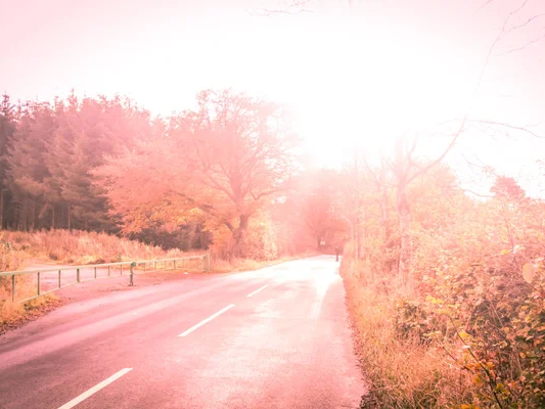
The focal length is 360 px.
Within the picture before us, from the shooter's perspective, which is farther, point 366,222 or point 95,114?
point 95,114

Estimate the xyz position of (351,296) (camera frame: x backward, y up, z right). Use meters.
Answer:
(-12.63, -3.25, 2.80)

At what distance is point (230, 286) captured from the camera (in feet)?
51.4

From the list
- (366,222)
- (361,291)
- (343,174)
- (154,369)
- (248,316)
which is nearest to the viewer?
(154,369)

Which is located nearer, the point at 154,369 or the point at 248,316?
the point at 154,369

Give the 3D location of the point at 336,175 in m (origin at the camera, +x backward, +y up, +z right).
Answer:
(-31.45, 2.57, 5.69)

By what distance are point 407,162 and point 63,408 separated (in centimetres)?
980

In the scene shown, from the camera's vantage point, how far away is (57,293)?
42.9 ft

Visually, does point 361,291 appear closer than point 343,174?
Yes

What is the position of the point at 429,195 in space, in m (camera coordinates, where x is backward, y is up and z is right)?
(-20.34, 0.50, 9.05)

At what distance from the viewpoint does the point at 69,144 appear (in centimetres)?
4516

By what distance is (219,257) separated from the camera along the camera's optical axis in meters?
27.8

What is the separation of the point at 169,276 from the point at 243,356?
14.5 m

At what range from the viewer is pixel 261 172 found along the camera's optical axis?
2641cm

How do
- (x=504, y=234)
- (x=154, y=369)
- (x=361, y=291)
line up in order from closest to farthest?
(x=504, y=234), (x=154, y=369), (x=361, y=291)

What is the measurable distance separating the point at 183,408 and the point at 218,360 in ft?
5.79

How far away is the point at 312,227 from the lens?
73214 millimetres

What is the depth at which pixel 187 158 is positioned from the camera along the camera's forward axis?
24.6 metres

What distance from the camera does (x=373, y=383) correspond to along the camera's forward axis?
189 inches

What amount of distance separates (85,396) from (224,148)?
20879mm

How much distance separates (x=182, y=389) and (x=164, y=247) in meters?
36.4

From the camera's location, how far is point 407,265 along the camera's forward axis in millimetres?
9882

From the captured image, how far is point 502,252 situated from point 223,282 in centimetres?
1504
